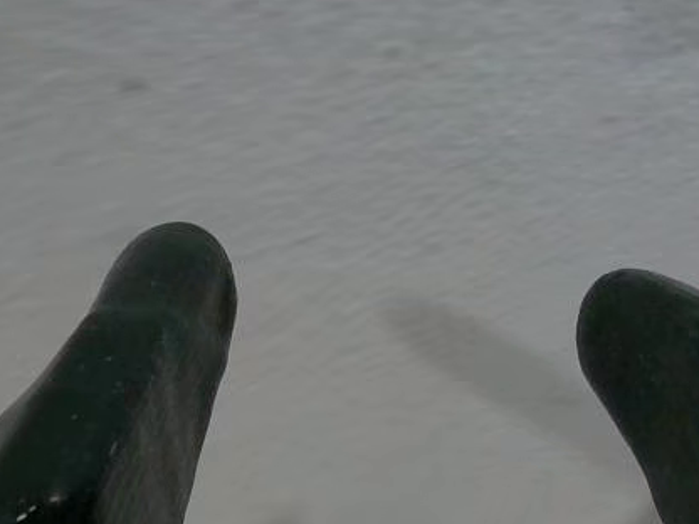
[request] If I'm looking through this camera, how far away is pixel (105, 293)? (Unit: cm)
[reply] 8.4 centimetres
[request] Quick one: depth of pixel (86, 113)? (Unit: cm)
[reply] 11.4 centimetres
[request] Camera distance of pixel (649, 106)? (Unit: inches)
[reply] 5.9 inches
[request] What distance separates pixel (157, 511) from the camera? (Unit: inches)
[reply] 2.9 inches
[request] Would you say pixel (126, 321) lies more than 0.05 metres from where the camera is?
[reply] yes
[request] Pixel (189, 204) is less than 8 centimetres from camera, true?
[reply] no
